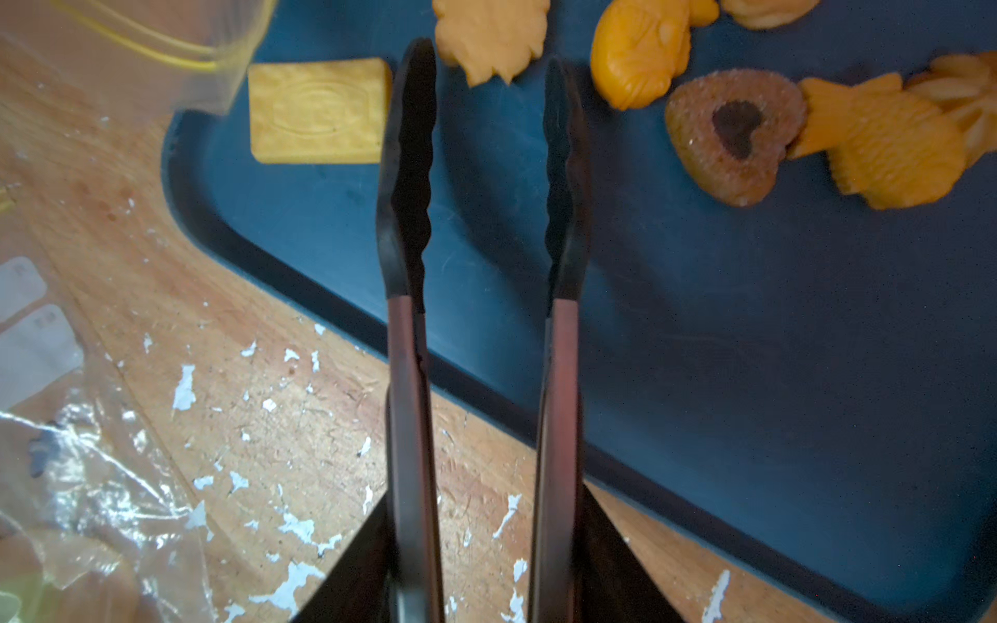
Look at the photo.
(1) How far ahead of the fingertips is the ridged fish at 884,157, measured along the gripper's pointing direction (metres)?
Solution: 0.080 metres ahead.
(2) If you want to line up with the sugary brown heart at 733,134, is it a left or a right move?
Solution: It's right for the sugary brown heart at 733,134.
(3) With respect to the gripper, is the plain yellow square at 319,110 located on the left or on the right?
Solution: Left, that's it.
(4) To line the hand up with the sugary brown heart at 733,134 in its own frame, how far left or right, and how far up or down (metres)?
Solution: You'd move 0.095 metres to the right and 0.082 metres up.
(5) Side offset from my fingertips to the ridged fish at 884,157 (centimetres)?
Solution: Just about 15.0 centimetres to the right.
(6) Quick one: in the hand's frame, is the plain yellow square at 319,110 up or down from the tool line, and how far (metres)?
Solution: You'd move 0.090 metres up.
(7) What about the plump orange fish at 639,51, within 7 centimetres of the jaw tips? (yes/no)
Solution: No
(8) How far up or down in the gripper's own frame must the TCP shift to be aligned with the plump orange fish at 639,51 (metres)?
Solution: The up/down offset of the plump orange fish at 639,51 from the tool axis, in the gripper's own frame, is 0.108 metres up.
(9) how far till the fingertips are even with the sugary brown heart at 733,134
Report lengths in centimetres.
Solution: 8.7 centimetres along the approach axis.
